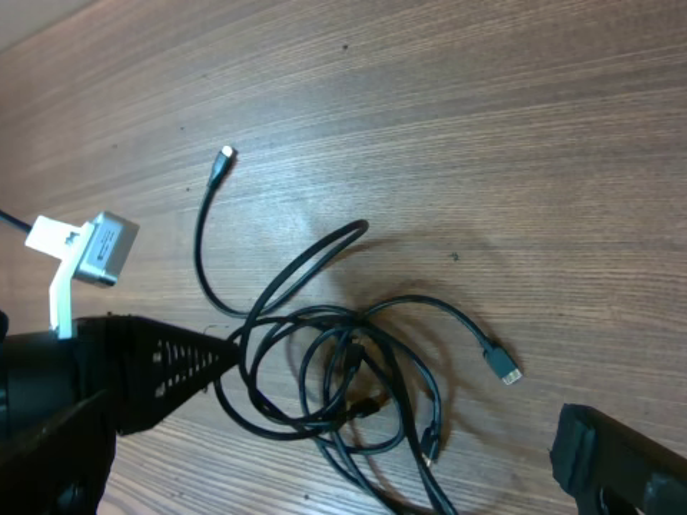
<question>farther from camera: the surface at 299,205 than the surface at 420,163?
A) No B) Yes</question>
<answer>B) Yes</answer>
<question>Report the depth value at the surface at 616,113.
A) 29.3 cm B) 17.8 cm</question>
<answer>A) 29.3 cm</answer>
<question>I'm wondering how far the surface at 201,445 is from the surface at 299,205.
A) 47.1 cm B) 27.1 cm C) 8.9 cm D) 15.5 cm</question>
<answer>B) 27.1 cm</answer>
<question>What distance separates the surface at 616,113 from the surface at 133,336?
A) 19.2 cm B) 32.3 cm C) 11.4 cm D) 6.8 cm</question>
<answer>B) 32.3 cm</answer>
